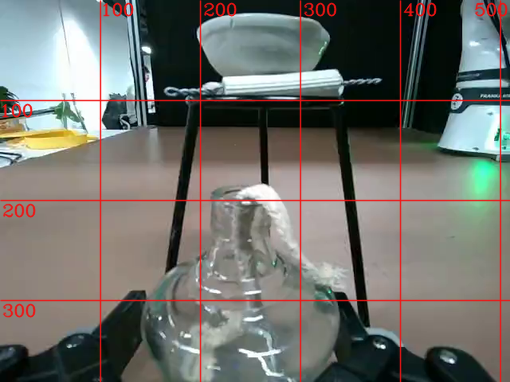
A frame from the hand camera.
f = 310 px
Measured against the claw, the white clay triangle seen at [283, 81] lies right.
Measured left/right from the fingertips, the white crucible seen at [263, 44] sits 1.1 centimetres to the right.
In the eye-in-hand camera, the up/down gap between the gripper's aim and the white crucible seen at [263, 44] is 11.6 centimetres up.
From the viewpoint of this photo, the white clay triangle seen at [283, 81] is 13.5 centimetres away.
